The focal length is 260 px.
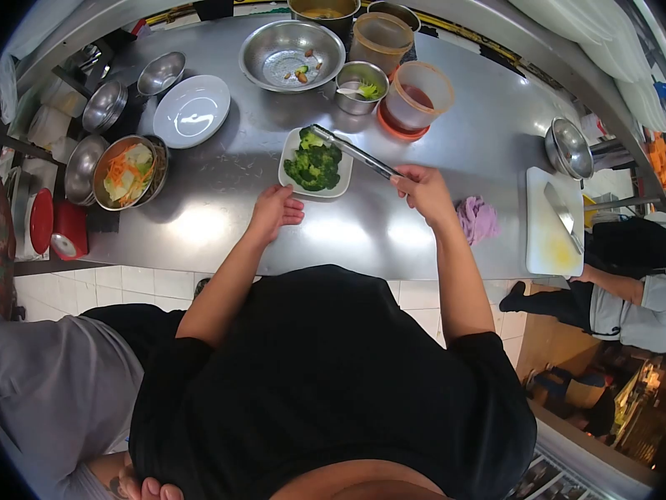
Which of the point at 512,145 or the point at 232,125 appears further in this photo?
the point at 512,145

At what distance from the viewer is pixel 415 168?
394 millimetres

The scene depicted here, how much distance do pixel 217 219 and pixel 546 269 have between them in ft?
3.262

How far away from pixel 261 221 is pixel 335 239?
195mm

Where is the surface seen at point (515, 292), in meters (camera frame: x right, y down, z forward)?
(1.452, 0.344, 1.645)

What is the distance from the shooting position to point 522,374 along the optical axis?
6.507 feet

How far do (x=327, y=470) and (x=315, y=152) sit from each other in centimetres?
52.4

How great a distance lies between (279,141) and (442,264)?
0.441 m

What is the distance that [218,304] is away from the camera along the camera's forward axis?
36.3cm

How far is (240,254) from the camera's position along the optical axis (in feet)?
1.375

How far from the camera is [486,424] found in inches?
5.98

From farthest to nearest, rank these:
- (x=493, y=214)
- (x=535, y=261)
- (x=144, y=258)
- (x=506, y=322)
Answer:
(x=506, y=322)
(x=535, y=261)
(x=493, y=214)
(x=144, y=258)

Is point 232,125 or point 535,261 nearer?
point 232,125

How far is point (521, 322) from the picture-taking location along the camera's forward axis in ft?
5.586

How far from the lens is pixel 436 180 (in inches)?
14.46

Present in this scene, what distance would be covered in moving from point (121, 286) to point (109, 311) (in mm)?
709

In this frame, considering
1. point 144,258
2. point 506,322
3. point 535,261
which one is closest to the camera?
point 144,258

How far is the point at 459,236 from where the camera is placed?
1.189 ft

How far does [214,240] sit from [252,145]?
234mm

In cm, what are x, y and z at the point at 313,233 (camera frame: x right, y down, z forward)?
(-4.3, -3.7, 56.2)

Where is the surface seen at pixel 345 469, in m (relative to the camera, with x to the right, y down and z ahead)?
(0.006, 0.145, 0.122)

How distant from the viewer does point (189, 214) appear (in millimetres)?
520

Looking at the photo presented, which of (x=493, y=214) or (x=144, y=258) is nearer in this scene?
(x=144, y=258)
